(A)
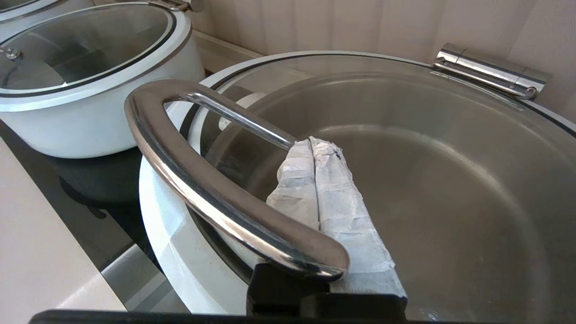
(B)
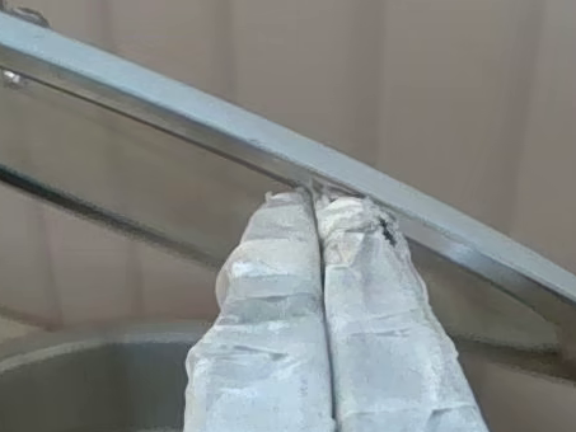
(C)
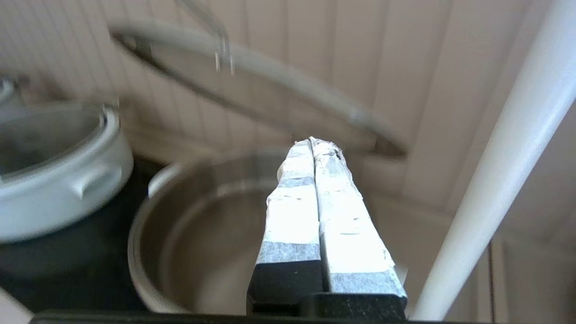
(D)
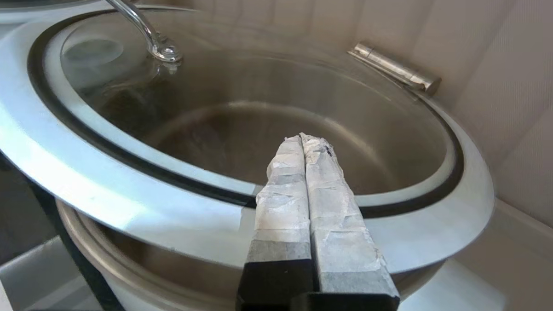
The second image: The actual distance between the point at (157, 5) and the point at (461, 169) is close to 17.2 cm.
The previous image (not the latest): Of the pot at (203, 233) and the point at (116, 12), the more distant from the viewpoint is the point at (116, 12).
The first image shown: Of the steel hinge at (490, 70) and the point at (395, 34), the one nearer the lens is the steel hinge at (490, 70).
